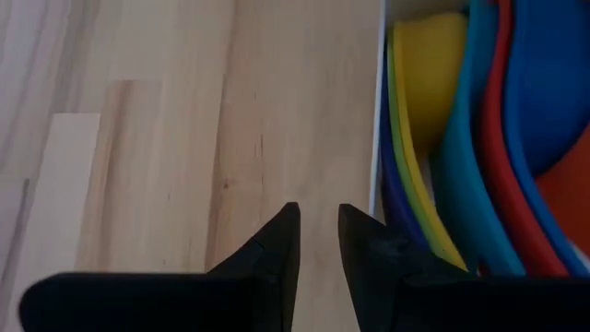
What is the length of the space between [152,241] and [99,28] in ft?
0.571

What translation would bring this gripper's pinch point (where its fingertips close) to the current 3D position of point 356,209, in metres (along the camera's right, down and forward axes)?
(0.009, -0.006, -0.011)

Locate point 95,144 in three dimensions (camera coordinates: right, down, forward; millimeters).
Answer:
(-146, -18, 213)

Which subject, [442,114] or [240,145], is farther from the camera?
[240,145]

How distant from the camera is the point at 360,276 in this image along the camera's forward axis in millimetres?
82

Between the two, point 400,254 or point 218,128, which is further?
point 218,128

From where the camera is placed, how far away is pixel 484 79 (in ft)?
0.417

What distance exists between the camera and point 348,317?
0.550 feet

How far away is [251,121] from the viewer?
0.198 meters

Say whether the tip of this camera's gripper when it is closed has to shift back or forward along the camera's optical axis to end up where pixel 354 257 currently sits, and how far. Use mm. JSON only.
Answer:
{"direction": "back", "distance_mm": 23}

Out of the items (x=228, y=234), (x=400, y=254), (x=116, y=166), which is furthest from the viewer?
(x=116, y=166)

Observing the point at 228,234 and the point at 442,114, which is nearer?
the point at 442,114

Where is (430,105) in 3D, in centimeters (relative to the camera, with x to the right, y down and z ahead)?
(6.0, -2.9, 13.4)

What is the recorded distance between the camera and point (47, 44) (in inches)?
9.34

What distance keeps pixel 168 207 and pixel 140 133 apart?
58 mm

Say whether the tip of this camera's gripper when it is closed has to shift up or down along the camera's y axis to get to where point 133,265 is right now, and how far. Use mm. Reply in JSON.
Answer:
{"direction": "down", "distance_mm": 43}

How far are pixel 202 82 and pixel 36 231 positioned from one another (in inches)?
6.16

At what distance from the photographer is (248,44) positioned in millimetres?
210

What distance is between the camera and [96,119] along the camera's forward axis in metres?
0.217

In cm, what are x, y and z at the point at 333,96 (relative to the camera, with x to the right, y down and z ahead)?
(2.3, -4.7, 19.3)

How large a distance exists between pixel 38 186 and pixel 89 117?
0.202 ft

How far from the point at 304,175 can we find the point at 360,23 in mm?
110

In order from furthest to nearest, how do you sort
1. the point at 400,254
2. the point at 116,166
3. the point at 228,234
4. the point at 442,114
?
the point at 116,166
the point at 228,234
the point at 442,114
the point at 400,254

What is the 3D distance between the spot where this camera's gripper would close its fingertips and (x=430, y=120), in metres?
0.071

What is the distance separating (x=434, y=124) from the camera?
0.449 ft

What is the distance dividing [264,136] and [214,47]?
0.258 feet

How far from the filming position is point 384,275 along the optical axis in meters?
0.067
